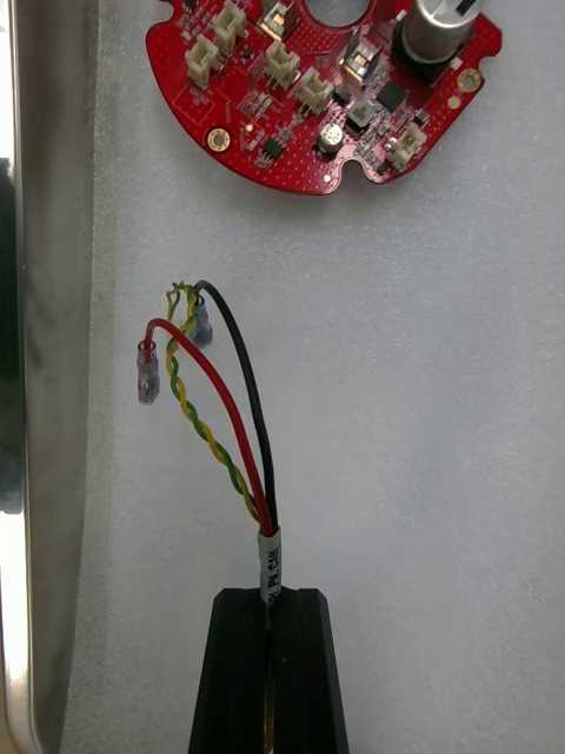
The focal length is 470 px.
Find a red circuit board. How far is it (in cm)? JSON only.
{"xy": [293, 118], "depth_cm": 12.3}
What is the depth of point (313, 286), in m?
0.144
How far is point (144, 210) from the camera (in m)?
0.145
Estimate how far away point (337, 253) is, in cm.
14.1
